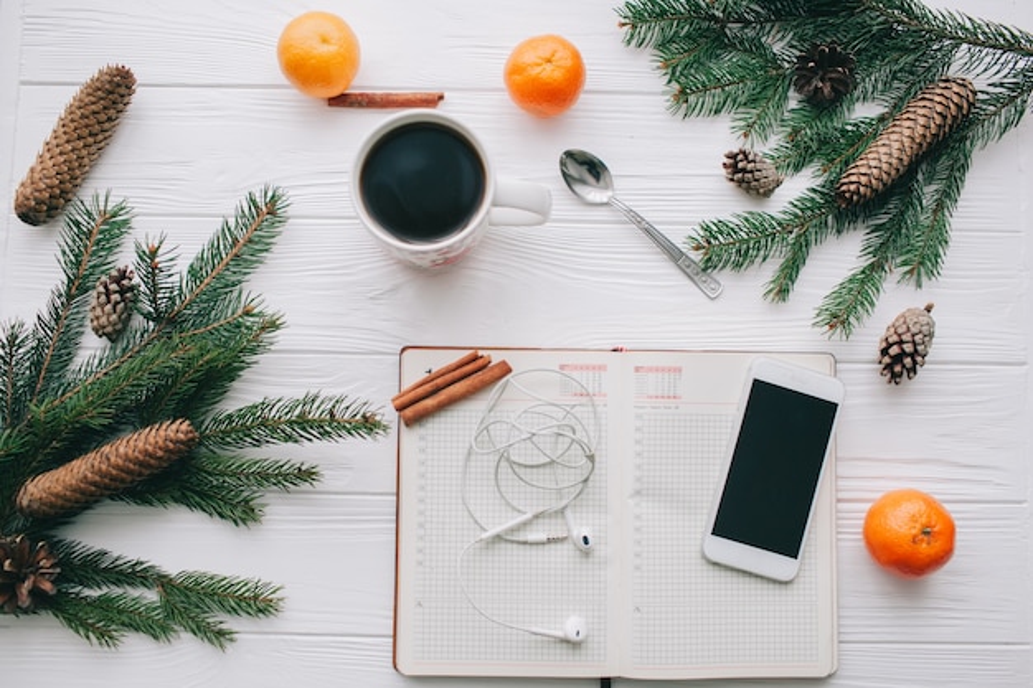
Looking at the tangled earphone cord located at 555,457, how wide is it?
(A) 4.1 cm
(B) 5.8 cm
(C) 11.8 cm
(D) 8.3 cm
D
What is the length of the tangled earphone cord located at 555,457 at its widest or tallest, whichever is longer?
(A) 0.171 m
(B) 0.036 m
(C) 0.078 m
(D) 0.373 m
A
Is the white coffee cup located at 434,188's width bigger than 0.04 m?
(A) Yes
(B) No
A
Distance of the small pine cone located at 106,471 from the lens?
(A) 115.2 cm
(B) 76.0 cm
B
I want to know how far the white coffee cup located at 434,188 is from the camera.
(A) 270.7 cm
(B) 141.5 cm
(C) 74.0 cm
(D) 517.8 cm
C
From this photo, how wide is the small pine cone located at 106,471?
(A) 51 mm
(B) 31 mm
B
